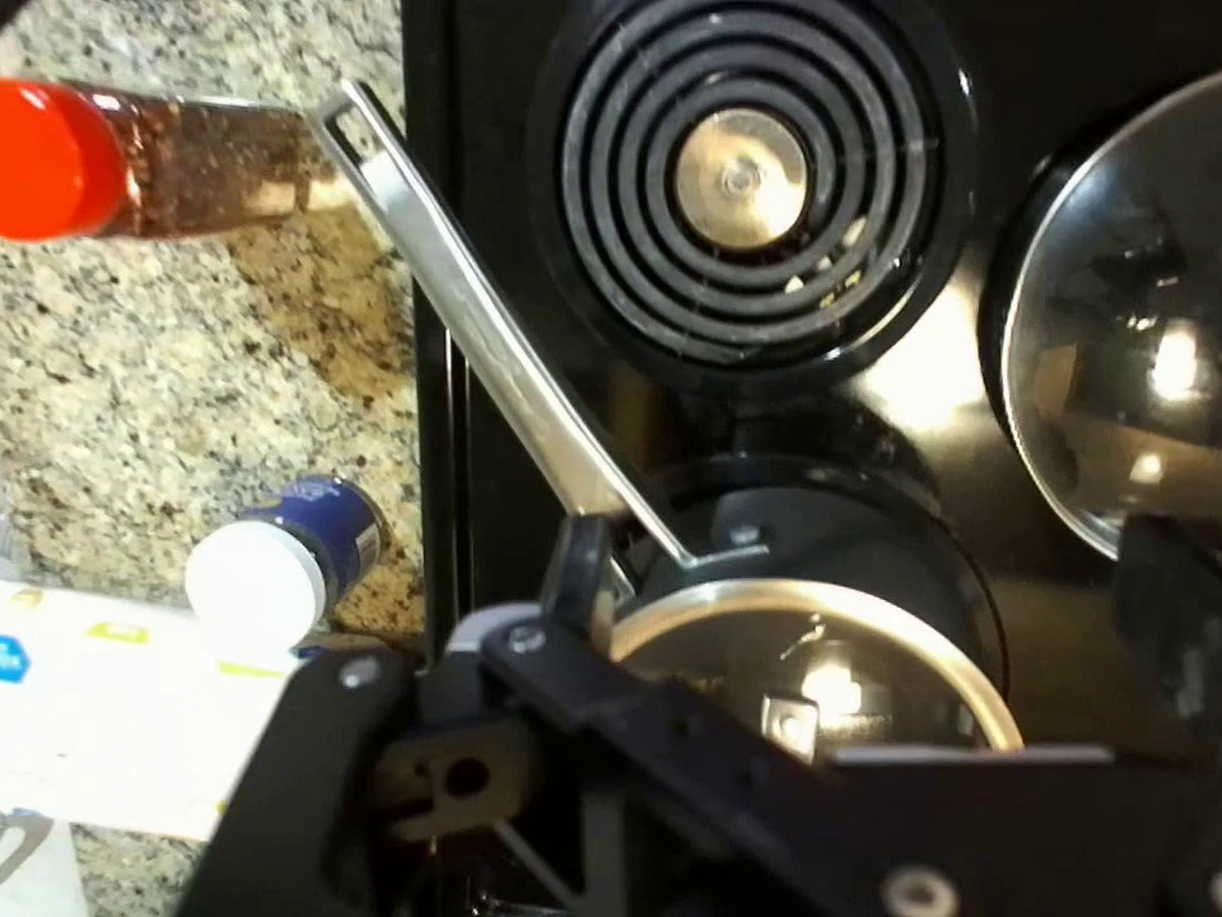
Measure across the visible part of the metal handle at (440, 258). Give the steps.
Physical size ≈ 15.8 cm
Edge pixels: (329, 99), (620, 516)
Apparent size = sqrt((620 - 329)^2 + (516 - 99)^2) = 508 px
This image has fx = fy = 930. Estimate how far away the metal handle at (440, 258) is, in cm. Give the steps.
Depth = focal length * physical size / apparent size = 930 * 15.8 / 508 = 28.9 cm
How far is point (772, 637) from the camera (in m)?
0.313
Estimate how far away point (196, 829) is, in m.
0.534
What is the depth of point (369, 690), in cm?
10.3
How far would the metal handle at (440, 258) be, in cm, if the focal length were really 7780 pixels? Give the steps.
Depth = focal length * physical size / apparent size = 7780 * 15.8 / 508 = 242.0 cm
